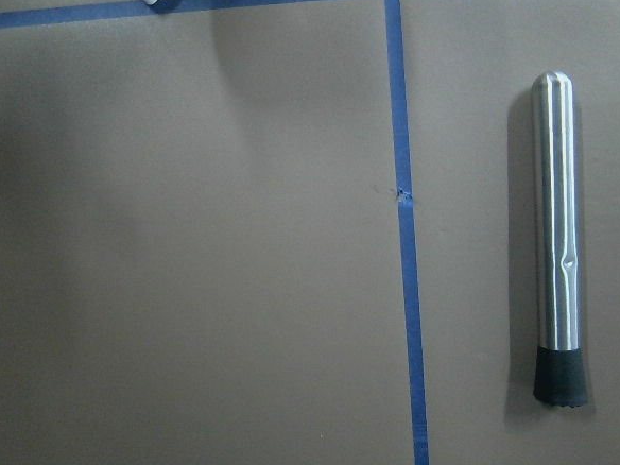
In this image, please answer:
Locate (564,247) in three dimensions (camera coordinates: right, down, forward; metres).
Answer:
(0.160, 0.010, 0.308)

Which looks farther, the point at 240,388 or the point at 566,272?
the point at 240,388

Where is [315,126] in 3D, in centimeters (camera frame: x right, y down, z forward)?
(0.4, -6.9, 32.4)

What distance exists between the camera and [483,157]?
32.2cm

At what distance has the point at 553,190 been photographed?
0.31 metres

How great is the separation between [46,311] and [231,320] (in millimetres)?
127

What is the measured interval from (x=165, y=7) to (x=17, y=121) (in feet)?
0.40

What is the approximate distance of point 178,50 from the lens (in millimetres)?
322

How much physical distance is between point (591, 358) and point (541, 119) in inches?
6.50

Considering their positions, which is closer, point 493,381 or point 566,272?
point 566,272

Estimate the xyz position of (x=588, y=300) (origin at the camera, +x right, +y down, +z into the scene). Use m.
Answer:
(0.187, 0.046, 0.328)

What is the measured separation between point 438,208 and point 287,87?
12.8 centimetres

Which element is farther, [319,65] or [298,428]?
[298,428]

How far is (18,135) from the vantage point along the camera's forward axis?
1.082 ft

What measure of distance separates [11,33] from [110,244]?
15.2 cm

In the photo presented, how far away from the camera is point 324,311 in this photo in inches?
13.15

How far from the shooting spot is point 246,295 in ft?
1.10

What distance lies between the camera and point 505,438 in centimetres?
33.8

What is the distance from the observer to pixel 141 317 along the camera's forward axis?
338 millimetres

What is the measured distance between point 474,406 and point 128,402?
237 millimetres

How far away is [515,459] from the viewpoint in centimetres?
33.9
